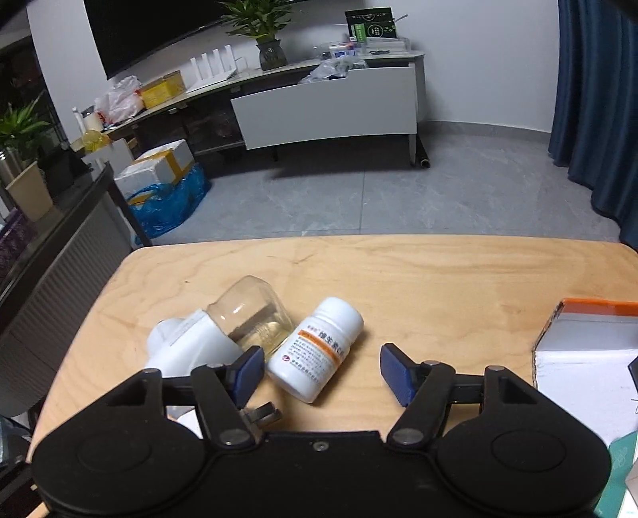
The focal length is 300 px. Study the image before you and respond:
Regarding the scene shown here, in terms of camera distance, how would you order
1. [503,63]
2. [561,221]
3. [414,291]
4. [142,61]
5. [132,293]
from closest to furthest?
[414,291] < [132,293] < [561,221] < [503,63] < [142,61]

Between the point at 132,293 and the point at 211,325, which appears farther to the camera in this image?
the point at 132,293

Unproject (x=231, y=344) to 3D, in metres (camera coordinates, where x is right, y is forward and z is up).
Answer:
(-0.044, 0.140, -0.030)

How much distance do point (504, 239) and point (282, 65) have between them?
1114mm

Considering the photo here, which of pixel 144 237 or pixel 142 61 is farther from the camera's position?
pixel 142 61

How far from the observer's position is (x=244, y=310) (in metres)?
0.153

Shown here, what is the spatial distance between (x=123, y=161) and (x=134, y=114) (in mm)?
249

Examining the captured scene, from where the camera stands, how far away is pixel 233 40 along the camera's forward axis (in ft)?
3.198

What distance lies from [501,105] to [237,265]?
1481 mm

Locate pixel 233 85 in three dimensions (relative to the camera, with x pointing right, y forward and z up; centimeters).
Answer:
(-32.6, 88.8, 73.0)

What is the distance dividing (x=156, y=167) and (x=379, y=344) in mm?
1086

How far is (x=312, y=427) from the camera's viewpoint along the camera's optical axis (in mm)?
145

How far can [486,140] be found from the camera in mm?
1154

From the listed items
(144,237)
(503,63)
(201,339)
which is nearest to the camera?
(201,339)

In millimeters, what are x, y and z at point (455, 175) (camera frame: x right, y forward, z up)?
(498, 975, 400)

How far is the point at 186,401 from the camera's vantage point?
0.283 ft

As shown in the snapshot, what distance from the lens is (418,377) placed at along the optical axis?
0.317ft

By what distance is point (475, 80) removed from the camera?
98.7cm

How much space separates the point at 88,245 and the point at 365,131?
0.847m

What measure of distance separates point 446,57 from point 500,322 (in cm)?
135.7

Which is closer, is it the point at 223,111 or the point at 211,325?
the point at 211,325

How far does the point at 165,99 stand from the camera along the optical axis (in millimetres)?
1052

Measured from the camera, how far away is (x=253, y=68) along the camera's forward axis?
108.0 cm
